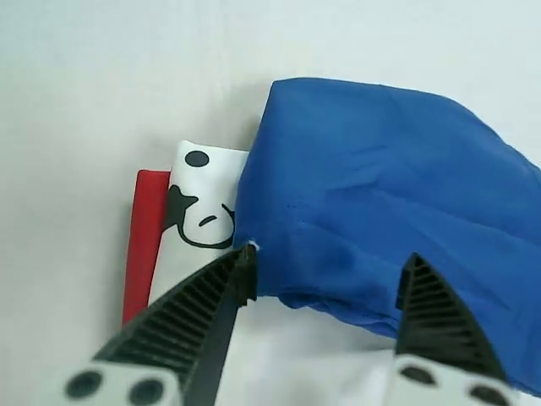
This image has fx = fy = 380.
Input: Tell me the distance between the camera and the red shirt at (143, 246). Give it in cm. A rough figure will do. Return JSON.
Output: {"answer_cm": 19}
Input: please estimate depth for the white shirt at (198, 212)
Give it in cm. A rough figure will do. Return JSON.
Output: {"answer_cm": 18}
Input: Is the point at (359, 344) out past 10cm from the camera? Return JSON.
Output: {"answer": true}
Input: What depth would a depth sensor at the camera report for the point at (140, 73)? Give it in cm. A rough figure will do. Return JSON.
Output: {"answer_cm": 25}
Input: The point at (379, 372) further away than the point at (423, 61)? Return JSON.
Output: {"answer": false}
